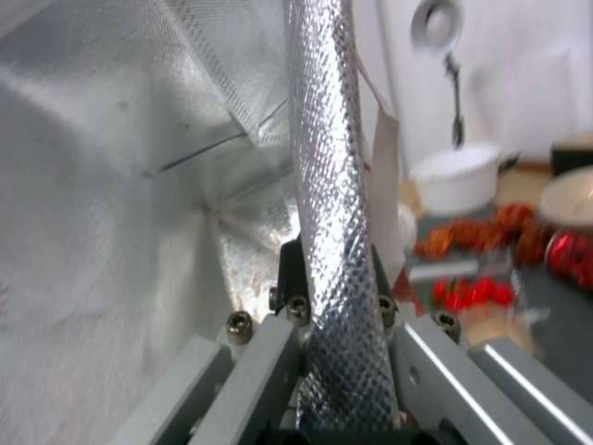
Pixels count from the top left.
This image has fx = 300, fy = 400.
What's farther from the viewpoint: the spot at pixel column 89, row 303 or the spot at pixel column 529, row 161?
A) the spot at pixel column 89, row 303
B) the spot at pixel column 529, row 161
B
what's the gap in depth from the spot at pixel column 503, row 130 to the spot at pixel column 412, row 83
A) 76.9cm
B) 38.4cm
B
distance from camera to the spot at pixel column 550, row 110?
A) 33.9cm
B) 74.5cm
B
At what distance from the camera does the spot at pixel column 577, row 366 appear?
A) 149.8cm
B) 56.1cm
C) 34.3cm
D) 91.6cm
C
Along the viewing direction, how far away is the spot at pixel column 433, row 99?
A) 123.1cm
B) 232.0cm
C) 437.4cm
A
